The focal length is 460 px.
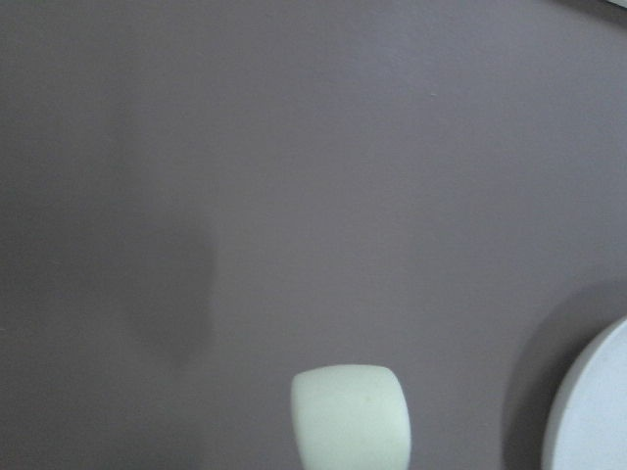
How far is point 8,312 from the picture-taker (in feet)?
0.650

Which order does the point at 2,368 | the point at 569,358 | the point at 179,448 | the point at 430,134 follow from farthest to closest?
the point at 569,358 → the point at 430,134 → the point at 179,448 → the point at 2,368

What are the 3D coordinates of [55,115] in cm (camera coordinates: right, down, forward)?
(-11.8, -5.6, 20.7)

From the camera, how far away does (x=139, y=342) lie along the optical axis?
214 mm

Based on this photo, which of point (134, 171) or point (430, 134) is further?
point (430, 134)

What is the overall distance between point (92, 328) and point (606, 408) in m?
0.297

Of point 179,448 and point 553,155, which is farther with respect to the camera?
point 553,155

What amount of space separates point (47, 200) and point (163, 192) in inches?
1.96

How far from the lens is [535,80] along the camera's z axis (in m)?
0.282

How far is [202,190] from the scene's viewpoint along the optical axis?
0.731ft

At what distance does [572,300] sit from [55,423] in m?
0.295

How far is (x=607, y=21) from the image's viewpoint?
300 mm

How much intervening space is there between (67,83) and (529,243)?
0.266 metres

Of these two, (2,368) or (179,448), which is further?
(179,448)

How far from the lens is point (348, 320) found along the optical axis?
0.244 m

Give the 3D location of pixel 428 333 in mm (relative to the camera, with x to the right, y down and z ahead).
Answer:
(65, 54, 258)

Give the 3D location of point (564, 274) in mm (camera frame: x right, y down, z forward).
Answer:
(158, 23, 286)

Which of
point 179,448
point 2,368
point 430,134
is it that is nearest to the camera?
point 2,368

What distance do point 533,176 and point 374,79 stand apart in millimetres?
117

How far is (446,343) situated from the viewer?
0.261 metres

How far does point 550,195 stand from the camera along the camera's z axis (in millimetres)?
285

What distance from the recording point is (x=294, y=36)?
0.240 metres

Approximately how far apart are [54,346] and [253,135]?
135mm
